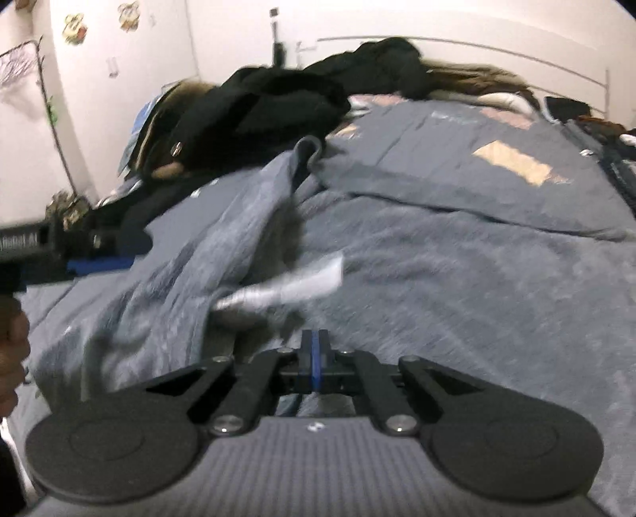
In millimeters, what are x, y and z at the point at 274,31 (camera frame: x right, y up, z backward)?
(-270, 1554, -1487)

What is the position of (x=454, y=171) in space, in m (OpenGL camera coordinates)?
(0.276, 0.186, -0.514)

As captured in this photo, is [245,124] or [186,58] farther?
[186,58]

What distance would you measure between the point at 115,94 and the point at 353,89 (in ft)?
5.112

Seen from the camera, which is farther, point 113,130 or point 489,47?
point 113,130

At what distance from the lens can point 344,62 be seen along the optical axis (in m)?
1.149

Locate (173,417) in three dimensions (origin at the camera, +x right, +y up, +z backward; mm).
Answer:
(-32, -34, -55)

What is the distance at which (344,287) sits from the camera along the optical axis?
0.282 metres

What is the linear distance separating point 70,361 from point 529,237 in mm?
588

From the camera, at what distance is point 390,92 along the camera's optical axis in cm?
110.2

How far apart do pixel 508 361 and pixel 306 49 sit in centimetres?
195.3

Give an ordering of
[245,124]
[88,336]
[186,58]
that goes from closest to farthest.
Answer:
[88,336], [245,124], [186,58]

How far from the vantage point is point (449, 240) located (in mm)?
331

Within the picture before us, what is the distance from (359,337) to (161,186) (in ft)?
1.649

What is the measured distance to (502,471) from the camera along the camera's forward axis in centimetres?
3.5

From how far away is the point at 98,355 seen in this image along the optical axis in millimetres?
236

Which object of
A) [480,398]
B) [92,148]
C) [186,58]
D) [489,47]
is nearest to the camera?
[480,398]

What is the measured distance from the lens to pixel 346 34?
1299 mm

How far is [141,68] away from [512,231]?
2298mm

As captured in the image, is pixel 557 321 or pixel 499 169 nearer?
pixel 557 321

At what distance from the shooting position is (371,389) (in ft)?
0.239

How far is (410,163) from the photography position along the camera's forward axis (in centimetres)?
54.5

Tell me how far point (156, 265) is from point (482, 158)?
26.70 inches
